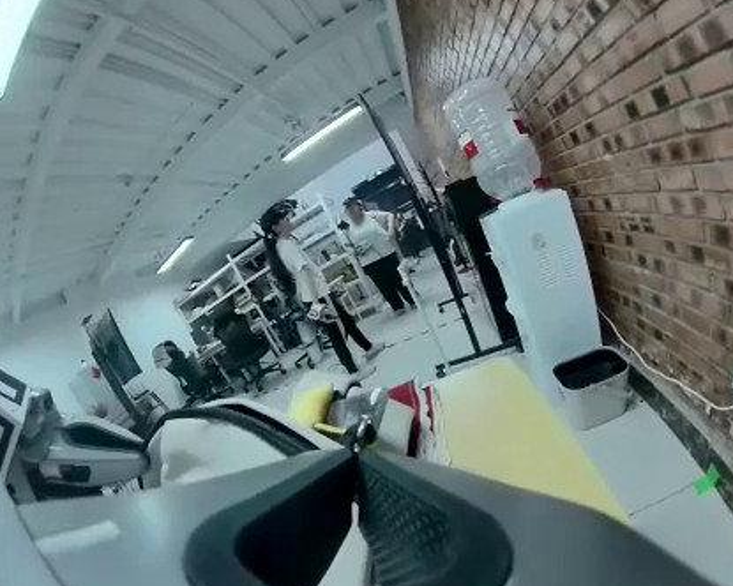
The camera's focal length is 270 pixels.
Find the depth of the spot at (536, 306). It's about 87.9 cm away.
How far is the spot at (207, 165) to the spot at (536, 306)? They're about 381.7 cm apart.
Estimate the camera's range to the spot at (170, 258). Close to 397.9 cm.
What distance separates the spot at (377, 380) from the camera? Approximately 202.2 cm.
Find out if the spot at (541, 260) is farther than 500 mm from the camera Yes.
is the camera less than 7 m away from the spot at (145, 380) Yes.
